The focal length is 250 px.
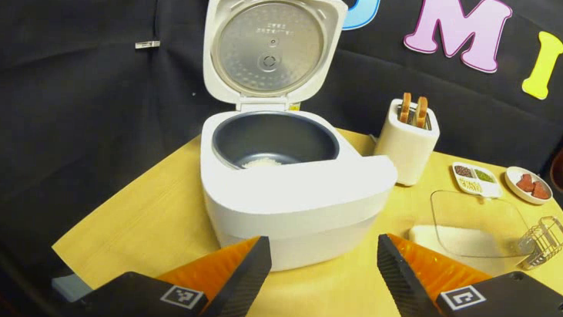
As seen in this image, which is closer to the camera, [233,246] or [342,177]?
[233,246]

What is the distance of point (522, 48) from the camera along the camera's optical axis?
0.402 meters

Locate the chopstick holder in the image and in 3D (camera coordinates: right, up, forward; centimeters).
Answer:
(408, 143), at (26.1, 3.1, 45.9)

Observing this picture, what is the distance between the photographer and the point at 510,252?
0.999ft

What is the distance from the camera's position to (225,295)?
0.088 m

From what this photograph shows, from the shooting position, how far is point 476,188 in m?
0.490

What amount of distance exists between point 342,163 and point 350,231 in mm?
93

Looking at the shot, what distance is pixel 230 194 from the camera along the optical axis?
22.5 cm

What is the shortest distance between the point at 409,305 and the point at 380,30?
750 millimetres

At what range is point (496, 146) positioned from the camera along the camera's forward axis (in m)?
0.600

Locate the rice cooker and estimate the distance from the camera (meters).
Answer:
(288, 184), 0.236 meters

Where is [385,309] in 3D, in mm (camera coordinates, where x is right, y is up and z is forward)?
(132, -252, 266)

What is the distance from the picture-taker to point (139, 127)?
85.8cm

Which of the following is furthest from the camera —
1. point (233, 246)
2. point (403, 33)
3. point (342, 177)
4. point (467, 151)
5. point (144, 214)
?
point (467, 151)

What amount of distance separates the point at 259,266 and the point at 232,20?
39.0cm

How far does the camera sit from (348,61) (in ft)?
2.178

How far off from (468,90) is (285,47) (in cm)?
58.8

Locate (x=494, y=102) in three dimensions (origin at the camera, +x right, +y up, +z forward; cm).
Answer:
(66.3, 18.1, 53.8)
